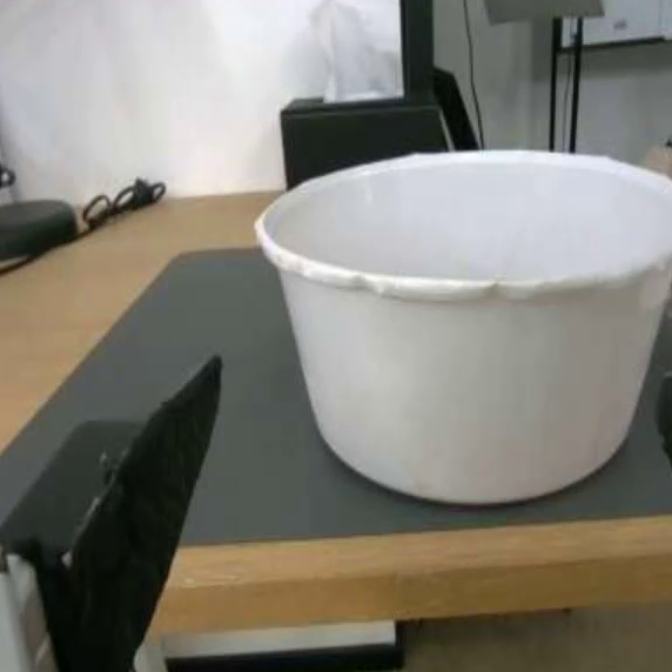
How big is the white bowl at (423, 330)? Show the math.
Actual size ~ 17.6 cm
Edges: (295, 337), (659, 318)
Size in pixels = sqrt((659 - 295)**2 + (337 - 318)**2) = 364 px
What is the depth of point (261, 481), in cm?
30.9
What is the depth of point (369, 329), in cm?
24.9
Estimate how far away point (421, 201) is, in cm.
41.5
